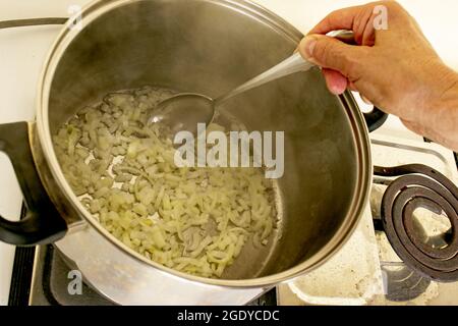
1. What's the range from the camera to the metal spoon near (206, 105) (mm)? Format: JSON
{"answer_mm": 606}
